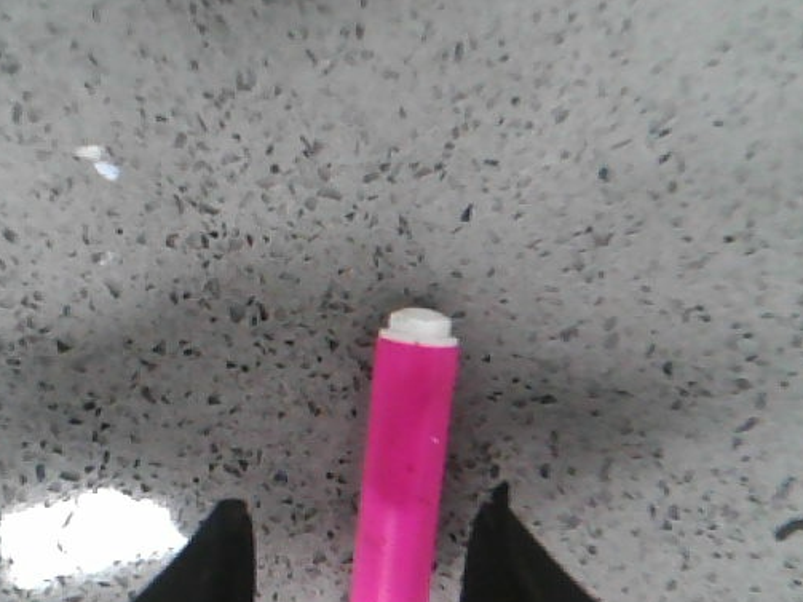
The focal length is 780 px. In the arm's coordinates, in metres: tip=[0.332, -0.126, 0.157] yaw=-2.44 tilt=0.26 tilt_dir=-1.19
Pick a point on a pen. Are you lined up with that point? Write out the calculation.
Pen: at (403, 526)
Where the gripper would land: (341, 470)
Error right in the picture ≈ 0.011 m
Error up in the picture ≈ -0.007 m
Picture right, in the arm's axes = (cos(yaw), sin(yaw)) = (cos(-2.44), sin(-2.44)) = (-0.764, -0.645)
Picture up, in the arm's axes = (-sin(yaw), cos(yaw)) = (0.645, -0.764)
Move = error right × picture right + error up × picture up = 0.011 × (-0.764, -0.645) + (-0.007) × (0.645, -0.764) = (-0.013, -0.002) m
New position = tip + move = (0.332, -0.126) + (-0.013, -0.002) = (0.319, -0.128) m
Length of the move = √((-0.013)² + (-0.002)²) = 0.013 m
Lined up (within 0.02 m)? 0.013 < 0.02, so yes
